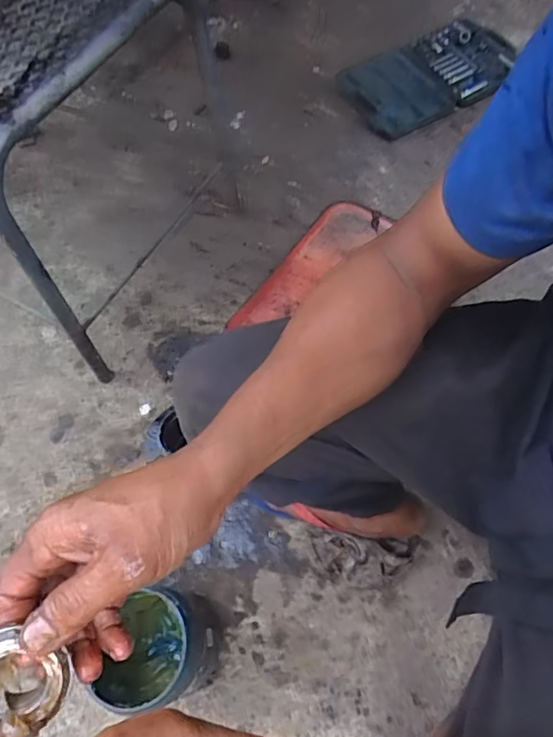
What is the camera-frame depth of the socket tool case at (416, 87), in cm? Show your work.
Opposite edges: (359, 112), (511, 43)
True size across the view ≈ 38.7 cm
Apparent size = √((511 - 359)² + (112 - 43)²) = 167 px
Focal length ≈ 540 px
Depth = focal length × true size / apparent size = 540 × 38.7 / 167 = 125.1 cm
